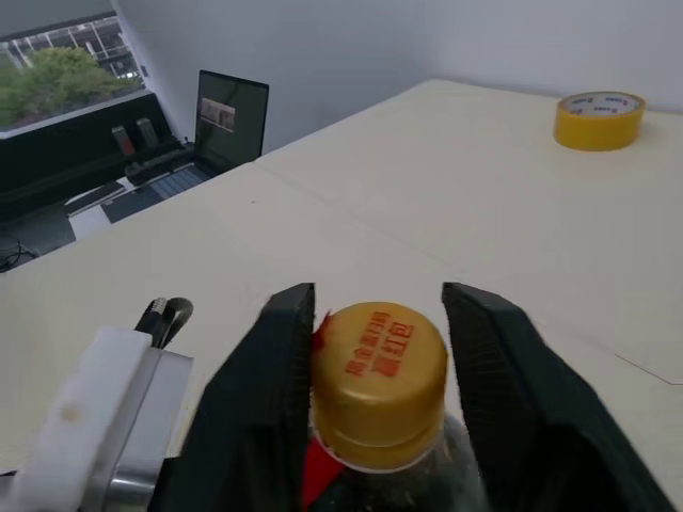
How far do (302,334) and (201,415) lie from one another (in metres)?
0.024

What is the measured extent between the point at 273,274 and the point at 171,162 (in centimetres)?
66.0

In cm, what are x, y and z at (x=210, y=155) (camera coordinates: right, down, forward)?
(-28.9, -23.4, 96.2)

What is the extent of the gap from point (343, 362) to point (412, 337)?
0.016m

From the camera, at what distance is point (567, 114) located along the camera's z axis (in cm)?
50.4

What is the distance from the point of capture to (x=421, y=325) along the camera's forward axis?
9.0cm

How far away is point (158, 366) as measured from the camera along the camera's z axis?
0.364 feet

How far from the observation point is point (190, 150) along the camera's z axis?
992 mm

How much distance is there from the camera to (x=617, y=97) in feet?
1.703

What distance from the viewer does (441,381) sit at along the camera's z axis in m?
0.082

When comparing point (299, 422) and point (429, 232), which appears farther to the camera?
point (429, 232)

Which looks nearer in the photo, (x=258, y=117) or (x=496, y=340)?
(x=496, y=340)

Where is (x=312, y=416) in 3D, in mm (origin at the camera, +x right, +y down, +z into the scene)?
(-6, 37, 96)

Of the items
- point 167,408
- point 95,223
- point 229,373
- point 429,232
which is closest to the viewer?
point 229,373

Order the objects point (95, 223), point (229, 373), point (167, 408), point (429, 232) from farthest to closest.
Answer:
point (95, 223)
point (429, 232)
point (167, 408)
point (229, 373)

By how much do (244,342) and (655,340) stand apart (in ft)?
1.024

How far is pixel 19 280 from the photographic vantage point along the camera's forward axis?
0.528 metres

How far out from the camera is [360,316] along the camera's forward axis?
0.095 metres

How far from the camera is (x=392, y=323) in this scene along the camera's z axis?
9.2cm

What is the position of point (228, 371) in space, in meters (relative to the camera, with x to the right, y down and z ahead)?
(-0.017, 0.018, 0.066)

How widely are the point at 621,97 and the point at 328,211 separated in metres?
0.394

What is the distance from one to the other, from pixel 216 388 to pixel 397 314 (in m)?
0.045
